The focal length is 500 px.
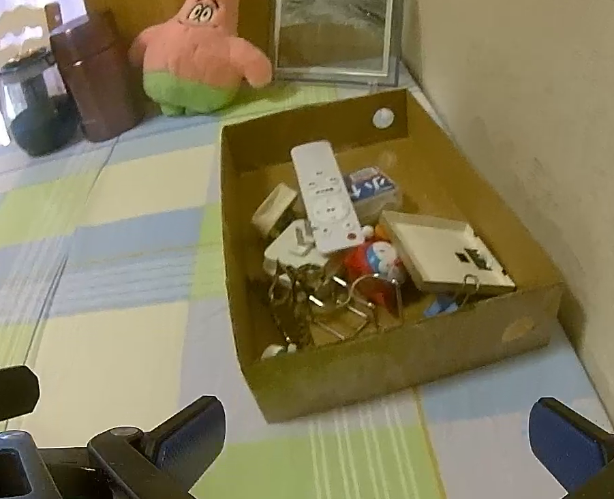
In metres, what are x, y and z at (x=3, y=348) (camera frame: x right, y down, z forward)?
(-0.306, 0.091, 0.439)

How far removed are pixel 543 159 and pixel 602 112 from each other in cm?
9.5

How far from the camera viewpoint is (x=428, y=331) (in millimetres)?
300

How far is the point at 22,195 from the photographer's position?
67.2 cm

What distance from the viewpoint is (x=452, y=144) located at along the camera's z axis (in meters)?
0.452

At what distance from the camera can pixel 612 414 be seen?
11.03 inches

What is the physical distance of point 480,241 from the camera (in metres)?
0.418

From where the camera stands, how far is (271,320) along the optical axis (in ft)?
1.305

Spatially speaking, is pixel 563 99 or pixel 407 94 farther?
pixel 407 94

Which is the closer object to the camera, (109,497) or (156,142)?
(109,497)

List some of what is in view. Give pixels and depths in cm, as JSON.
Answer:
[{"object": "blue card pack", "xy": [376, 188], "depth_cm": 46.2}, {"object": "white remote", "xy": [325, 198], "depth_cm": 44.1}, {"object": "shallow cardboard box", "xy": [393, 362], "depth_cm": 31.2}, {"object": "white flat box", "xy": [448, 253], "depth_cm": 39.8}]

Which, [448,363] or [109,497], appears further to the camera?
[448,363]

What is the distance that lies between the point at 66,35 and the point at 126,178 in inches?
10.15

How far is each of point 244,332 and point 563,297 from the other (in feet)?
0.770

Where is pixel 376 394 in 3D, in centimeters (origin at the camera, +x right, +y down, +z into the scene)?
(4.6, 9.7, 33.2)

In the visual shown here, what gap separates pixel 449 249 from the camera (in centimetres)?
40.3

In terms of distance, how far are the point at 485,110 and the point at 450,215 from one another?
4.41 inches

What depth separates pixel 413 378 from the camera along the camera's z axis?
0.328 m
